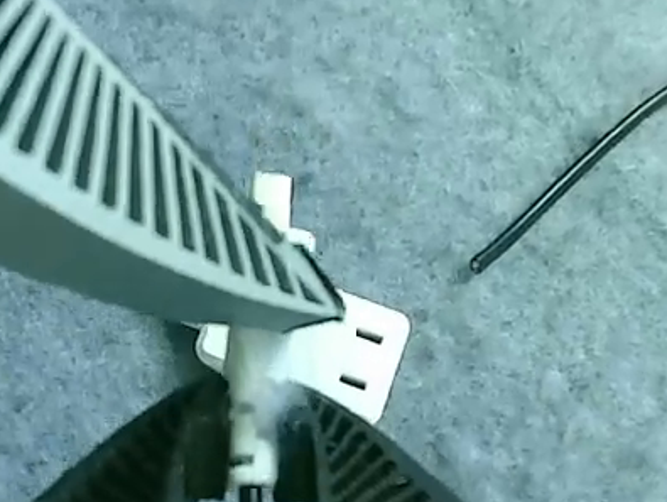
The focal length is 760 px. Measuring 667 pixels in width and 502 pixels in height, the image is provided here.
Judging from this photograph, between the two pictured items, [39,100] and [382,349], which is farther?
[382,349]

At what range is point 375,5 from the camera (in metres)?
0.231

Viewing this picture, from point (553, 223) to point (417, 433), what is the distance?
72 millimetres

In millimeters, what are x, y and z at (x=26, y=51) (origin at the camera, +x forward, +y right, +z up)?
(100, -41, 26)

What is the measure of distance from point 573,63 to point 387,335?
10.9cm

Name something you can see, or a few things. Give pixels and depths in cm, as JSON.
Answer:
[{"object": "white two-prong plug", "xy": [254, 389], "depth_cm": 12.6}, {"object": "white outlet block", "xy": [343, 354], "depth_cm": 18.3}]

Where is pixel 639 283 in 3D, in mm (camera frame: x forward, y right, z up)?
(219, 86, -9)

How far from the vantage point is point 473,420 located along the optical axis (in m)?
0.203

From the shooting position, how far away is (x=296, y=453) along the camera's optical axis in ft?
0.384

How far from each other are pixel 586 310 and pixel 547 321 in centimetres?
1.2

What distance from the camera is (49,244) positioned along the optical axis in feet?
0.307

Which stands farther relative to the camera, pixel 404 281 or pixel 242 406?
pixel 404 281

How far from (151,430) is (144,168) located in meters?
0.038

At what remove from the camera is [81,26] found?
216 millimetres

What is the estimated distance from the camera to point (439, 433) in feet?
0.658

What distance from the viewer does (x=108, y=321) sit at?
197mm

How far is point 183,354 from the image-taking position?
197 mm
